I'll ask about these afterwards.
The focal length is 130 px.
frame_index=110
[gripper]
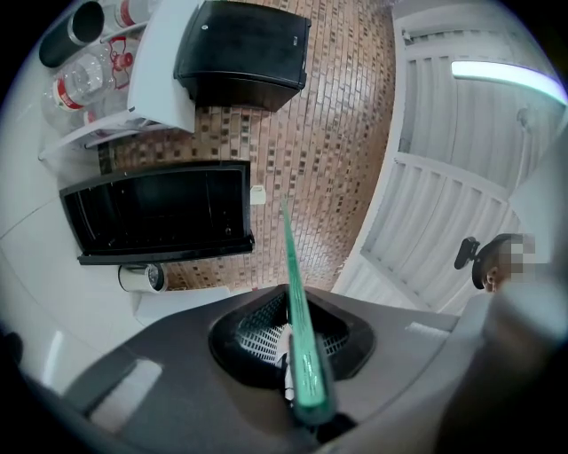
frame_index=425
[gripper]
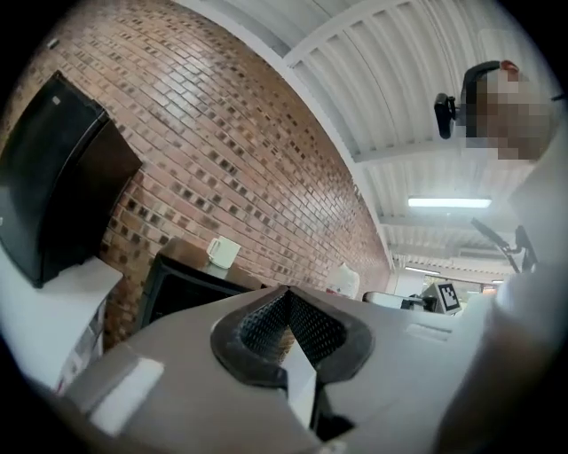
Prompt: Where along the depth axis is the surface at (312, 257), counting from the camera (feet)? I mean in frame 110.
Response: Looks like 4.9 ft.

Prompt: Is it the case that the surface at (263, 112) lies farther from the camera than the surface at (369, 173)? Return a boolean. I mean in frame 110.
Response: false

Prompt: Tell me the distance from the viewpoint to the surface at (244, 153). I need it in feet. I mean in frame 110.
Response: 2.5 ft, roughly.

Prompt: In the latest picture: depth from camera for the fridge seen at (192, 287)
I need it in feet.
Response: About 0.9 ft.

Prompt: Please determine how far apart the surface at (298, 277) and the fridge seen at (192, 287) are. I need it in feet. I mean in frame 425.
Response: Roughly 2.9 ft.

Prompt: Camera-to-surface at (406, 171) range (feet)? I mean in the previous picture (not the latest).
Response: Somewhere near 4.2 ft.

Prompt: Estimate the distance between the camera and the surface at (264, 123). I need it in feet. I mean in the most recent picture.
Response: Around 2.5 ft.

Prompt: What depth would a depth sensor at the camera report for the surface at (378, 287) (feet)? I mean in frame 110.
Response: 5.7 ft, roughly.

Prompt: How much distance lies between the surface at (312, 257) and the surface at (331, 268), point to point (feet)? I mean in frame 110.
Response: I get 1.7 ft.

